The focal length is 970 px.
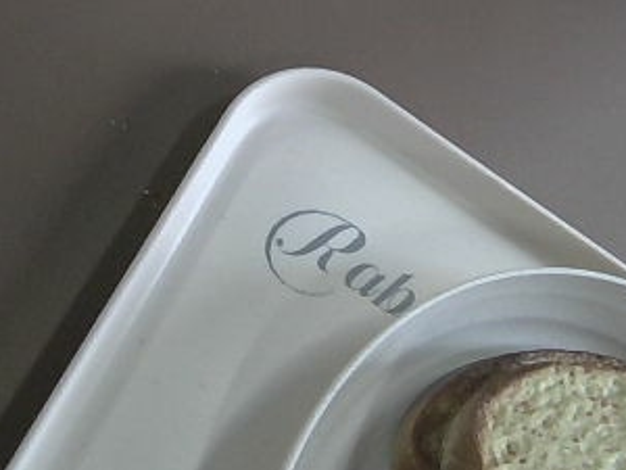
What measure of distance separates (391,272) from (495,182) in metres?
0.044

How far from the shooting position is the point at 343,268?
28.1cm

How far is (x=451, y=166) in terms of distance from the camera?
29.8 cm

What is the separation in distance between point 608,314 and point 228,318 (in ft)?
0.417

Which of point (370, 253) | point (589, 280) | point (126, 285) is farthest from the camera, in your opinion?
point (589, 280)

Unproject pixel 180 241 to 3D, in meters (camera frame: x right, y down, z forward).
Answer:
(-0.036, 0.002, 0.261)

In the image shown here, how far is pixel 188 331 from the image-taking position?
0.847 feet

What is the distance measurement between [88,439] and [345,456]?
69 mm

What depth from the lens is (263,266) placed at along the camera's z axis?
0.271 m

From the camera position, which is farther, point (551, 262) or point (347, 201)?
point (551, 262)

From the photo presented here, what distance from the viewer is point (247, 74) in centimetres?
28.6

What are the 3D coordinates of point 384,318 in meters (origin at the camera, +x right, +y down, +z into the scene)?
(0.021, 0.024, 0.283)

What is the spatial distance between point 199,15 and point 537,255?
5.10 inches

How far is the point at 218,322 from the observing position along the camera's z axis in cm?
26.2

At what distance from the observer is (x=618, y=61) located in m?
0.349

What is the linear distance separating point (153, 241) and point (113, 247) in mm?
15

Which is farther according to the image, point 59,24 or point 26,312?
point 59,24

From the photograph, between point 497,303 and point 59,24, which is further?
point 497,303

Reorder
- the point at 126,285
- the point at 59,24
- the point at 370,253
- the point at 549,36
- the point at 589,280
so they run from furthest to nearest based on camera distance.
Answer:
1. the point at 549,36
2. the point at 589,280
3. the point at 370,253
4. the point at 59,24
5. the point at 126,285

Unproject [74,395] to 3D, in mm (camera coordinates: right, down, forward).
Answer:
(-57, 38, 236)

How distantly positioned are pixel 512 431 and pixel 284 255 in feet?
0.255

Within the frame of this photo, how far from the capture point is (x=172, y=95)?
274mm

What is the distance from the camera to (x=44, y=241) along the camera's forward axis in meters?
0.250
